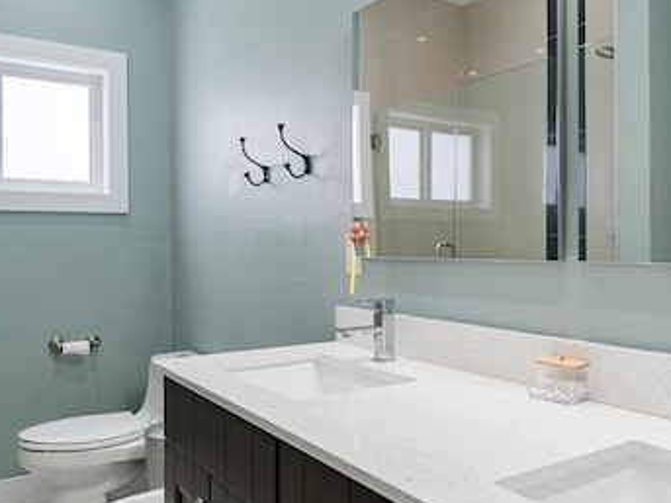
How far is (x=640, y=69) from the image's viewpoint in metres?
1.06

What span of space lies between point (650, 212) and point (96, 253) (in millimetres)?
2594

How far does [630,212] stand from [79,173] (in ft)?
8.95

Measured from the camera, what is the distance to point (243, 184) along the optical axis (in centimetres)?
247

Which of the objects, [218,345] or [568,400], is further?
[218,345]

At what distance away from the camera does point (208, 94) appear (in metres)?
2.77

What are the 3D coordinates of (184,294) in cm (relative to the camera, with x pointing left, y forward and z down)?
(73, 304, 21)

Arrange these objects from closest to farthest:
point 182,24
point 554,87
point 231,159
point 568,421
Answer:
1. point 568,421
2. point 554,87
3. point 231,159
4. point 182,24

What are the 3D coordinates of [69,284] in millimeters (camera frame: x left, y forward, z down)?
(1247, 2945, 158)

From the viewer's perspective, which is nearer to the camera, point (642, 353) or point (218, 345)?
point (642, 353)

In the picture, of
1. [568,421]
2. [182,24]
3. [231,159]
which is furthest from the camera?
[182,24]

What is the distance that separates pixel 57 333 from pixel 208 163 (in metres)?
1.07

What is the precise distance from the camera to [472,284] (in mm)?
1428

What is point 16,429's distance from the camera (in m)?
2.80

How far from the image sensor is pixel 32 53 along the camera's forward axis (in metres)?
2.86

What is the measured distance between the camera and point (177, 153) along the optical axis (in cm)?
314

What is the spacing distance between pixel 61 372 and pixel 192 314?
66cm

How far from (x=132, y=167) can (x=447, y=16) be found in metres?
2.09

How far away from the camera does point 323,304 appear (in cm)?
198

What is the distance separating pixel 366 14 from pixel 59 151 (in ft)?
6.41

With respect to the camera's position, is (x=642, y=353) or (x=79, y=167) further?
(x=79, y=167)

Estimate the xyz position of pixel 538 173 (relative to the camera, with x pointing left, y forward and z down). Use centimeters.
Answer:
(-42, 125, -16)

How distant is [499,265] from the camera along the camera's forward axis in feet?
4.43
